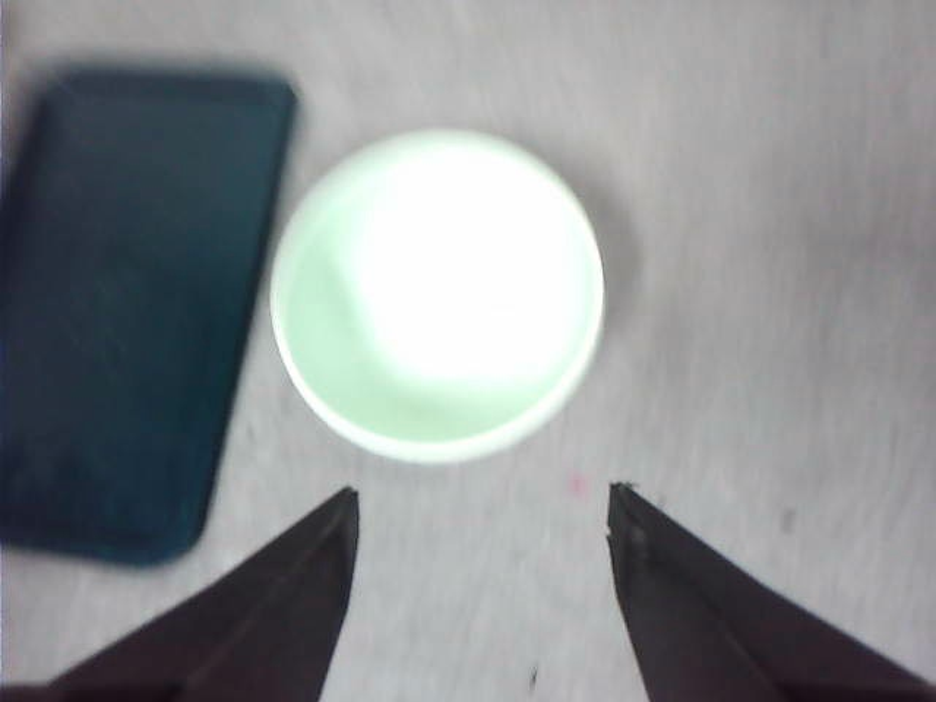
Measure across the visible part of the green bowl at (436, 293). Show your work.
Real size ≈ 13.5 cm
Opposite edges: (271, 296), (603, 296)
Size in pixels = 603 - 271 = 332 px
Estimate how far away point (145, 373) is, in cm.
32.6
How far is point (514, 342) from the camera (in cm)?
31.2
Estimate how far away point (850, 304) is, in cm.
29.7
